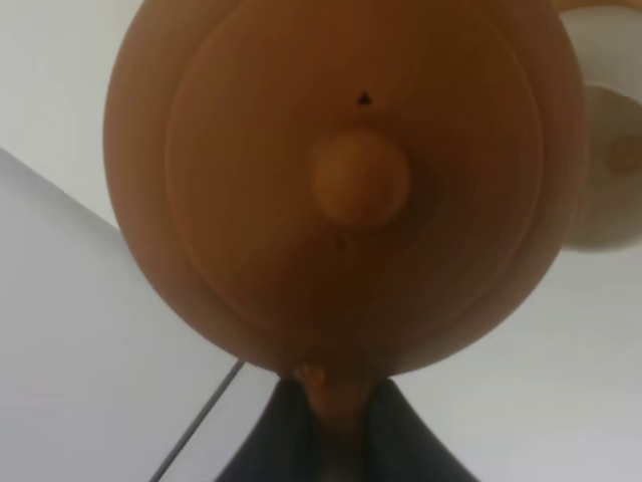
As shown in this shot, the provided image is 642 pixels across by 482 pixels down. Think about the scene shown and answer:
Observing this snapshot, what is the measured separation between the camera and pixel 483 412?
1.075ft

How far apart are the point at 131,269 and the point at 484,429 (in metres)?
0.21

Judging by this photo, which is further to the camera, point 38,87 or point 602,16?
point 38,87

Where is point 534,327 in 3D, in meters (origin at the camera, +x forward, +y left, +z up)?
(0.272, -0.095, -0.039)

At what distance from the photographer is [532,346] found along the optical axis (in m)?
0.28

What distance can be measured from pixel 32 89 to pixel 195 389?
0.17 m

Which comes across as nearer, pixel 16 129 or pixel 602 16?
pixel 602 16

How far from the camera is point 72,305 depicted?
0.34 meters

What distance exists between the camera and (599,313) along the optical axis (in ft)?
0.82

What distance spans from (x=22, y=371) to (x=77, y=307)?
0.04 metres

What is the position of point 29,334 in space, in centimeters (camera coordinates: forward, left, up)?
(33.4, 15.7, -5.2)

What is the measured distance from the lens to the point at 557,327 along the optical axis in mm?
266

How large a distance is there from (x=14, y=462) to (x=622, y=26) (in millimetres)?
339

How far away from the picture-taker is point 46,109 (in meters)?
0.30

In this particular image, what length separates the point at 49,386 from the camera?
333 millimetres

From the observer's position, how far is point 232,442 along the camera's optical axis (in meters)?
0.34

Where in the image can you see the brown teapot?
(346, 180)
